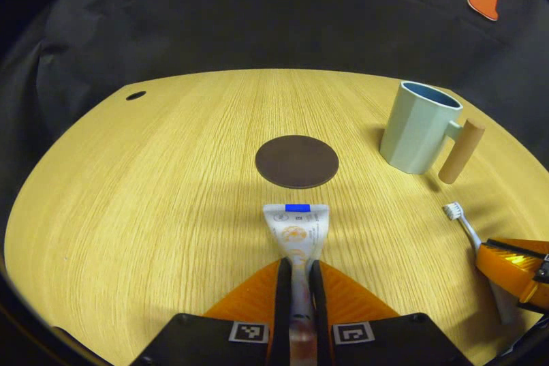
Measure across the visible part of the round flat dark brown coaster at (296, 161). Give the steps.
Actual size ≈ 9.3 cm
Opposite edges: (255, 162), (338, 162)
Apparent size = 338 - 255 = 83 px
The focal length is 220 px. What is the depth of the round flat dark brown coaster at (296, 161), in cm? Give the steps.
Distance from the camera = focal length × actual size / apparent size = 220 × 9.3 / 83 = 24.7 cm
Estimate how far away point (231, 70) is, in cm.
49.9
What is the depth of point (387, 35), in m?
0.446
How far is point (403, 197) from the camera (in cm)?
20.8
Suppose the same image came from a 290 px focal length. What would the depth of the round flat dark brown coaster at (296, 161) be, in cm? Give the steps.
Distance from the camera = focal length × actual size / apparent size = 290 × 9.3 / 83 = 32.5 cm
